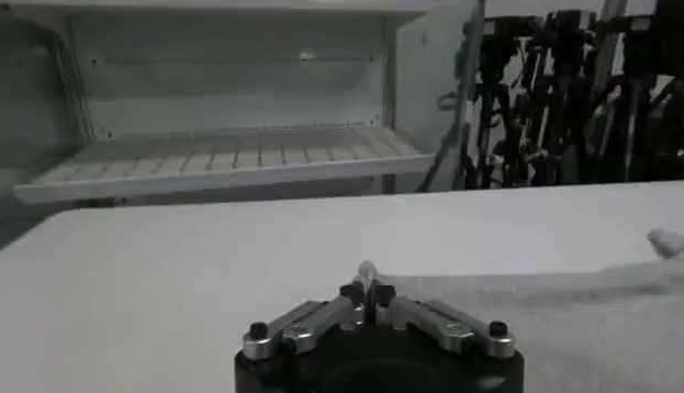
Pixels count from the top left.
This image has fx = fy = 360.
Camera-to-point at 165,296 range (millimetres)?
=> 310 millimeters
Check: the point at 14,344 nearer than 200 millimeters to camera?
=> no
Is the point at 49,334 at a shallower depth than the point at 342,257?
=> yes
Is the point at 246,157 set back farther from the camera than the point at 649,153?
=> no
What's the 3D distance the point at 14,344 to the point at 49,334 (millimetres)?
=> 20 millimeters
Depth estimate for the point at 405,114, please. Answer in millimetres.
=> 1199 millimeters
The point at 405,114 is how far from the point at 165,296 (millimetres)?
=> 1024 millimeters
